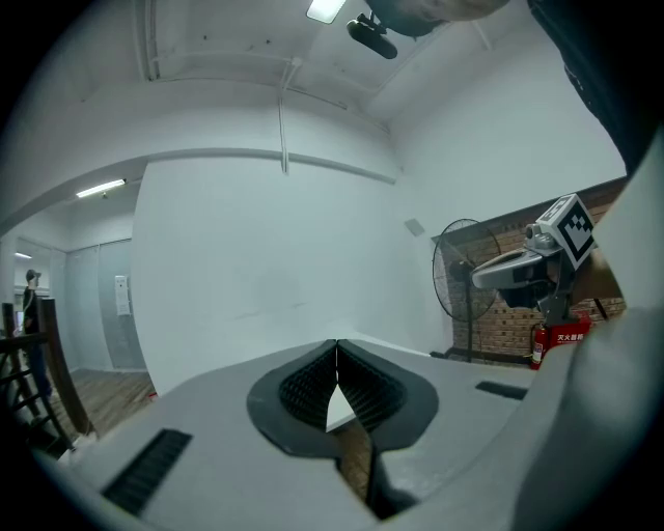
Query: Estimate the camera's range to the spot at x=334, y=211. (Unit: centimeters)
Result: Roughly 120.6 cm.
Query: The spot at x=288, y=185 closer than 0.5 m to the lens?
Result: Nope.
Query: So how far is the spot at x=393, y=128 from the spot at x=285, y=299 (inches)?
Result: approx 100.0 in
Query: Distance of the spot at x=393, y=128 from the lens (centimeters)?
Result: 171.7 cm from the camera.
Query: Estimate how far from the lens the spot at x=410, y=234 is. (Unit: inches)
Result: 64.9 in, roughly.
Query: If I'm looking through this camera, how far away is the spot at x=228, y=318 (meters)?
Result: Roughly 0.753 m.
